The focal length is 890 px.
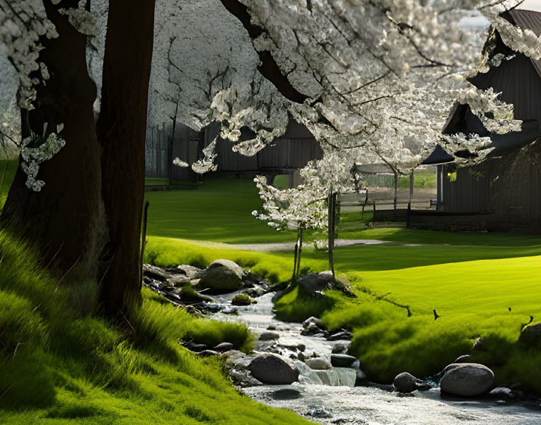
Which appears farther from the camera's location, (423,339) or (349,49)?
(423,339)

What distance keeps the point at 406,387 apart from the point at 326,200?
9.93 metres

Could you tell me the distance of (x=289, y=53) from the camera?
25.2ft

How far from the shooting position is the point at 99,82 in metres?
26.6

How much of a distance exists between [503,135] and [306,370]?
26985 mm

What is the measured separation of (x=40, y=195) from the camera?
9661 mm

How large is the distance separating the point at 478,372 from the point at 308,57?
23.7ft

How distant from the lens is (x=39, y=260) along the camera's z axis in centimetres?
946

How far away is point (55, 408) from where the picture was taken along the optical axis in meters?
7.45

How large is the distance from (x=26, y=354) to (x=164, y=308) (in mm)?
2903

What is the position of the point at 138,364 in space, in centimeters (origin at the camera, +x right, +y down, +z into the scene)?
(-137, 159, 930)

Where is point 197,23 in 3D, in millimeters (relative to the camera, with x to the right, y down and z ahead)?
(-3836, -10049, 48314)

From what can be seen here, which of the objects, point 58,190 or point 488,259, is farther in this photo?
point 488,259

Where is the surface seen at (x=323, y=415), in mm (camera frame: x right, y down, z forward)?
(686, 2631, 11353)

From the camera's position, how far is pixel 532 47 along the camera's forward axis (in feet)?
20.4

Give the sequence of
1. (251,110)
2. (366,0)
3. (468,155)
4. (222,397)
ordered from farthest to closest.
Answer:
(468,155) → (251,110) → (222,397) → (366,0)

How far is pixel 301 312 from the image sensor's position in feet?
63.6

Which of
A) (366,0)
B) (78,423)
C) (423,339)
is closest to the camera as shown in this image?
(366,0)

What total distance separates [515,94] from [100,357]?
102 feet

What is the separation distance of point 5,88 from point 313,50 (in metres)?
5.55

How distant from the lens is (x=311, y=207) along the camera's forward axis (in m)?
22.1

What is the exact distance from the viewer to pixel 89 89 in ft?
31.2

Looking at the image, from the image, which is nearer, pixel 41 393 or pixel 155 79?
pixel 41 393
